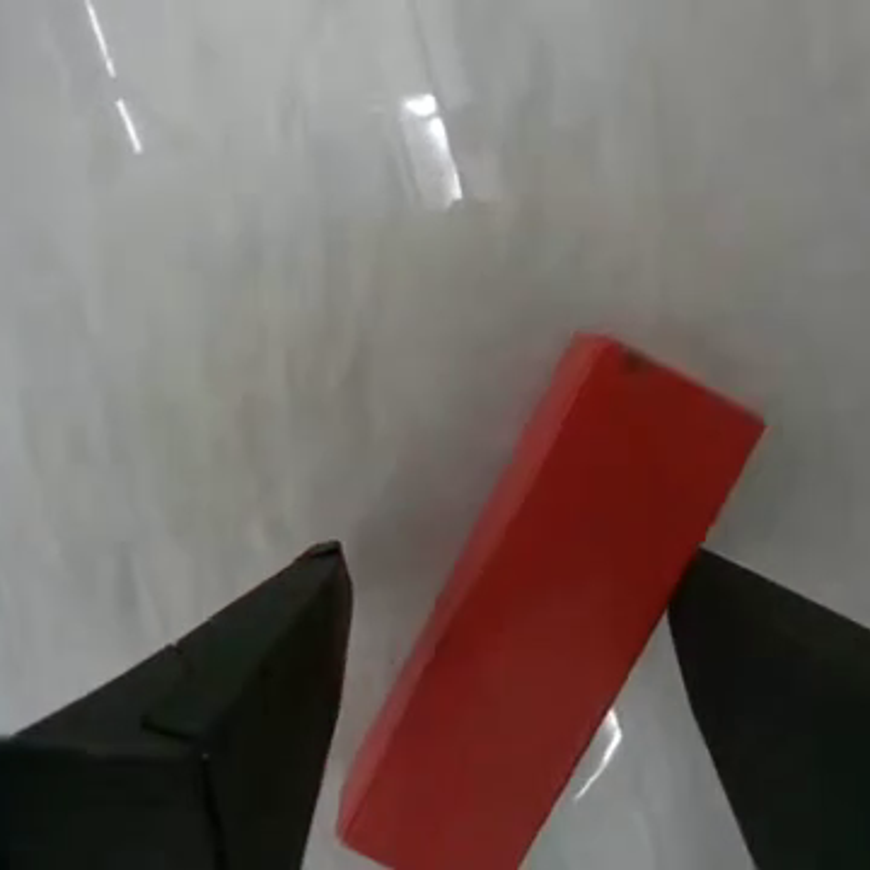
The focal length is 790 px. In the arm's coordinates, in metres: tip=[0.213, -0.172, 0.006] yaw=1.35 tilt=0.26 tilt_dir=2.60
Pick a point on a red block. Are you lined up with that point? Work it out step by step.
Red block: at (569, 602)
Where the gripper would land: (514, 578)
Gap right in the image ≈ 0.005 m
Gap up in the image ≈ 0.000 m
Image right, in the arm's axes = (cos(yaw), sin(yaw)) = (cos(1.35), sin(1.35)) = (0.219, 0.976)
Image up, in the arm's axes = (-sin(yaw), cos(yaw)) = (-0.976, 0.219)
Move = gap right * image right + gap up * image up = 0.005 * (0.219, 0.976) + 0.000 * (-0.976, 0.219) = (0.001, 0.005) m
Target = tip + move = (0.213, -0.172) + (0.001, 0.005) = (0.214, -0.167) m
Distance to move = sqrt(0.001^2 + 0.005^2) = 0.005 m
Lined up (within 0.02 m)? 0.005 < 0.02, so yes
